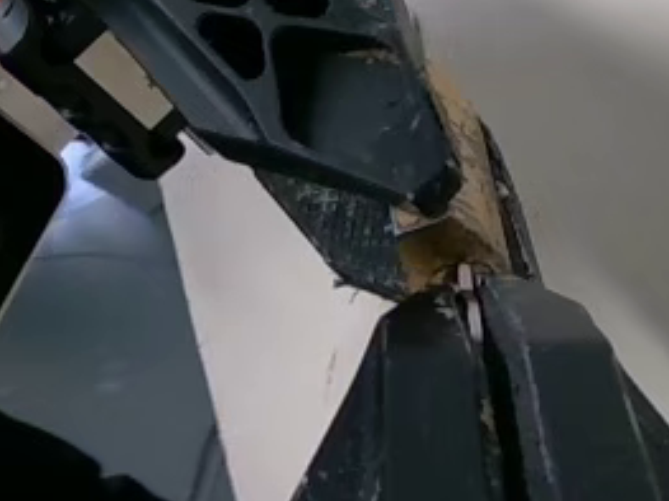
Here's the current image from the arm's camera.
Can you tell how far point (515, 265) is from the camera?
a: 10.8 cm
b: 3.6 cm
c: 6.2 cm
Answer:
a
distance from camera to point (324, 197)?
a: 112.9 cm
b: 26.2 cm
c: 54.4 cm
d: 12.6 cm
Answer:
d
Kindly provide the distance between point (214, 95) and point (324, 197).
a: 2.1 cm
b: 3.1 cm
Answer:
a
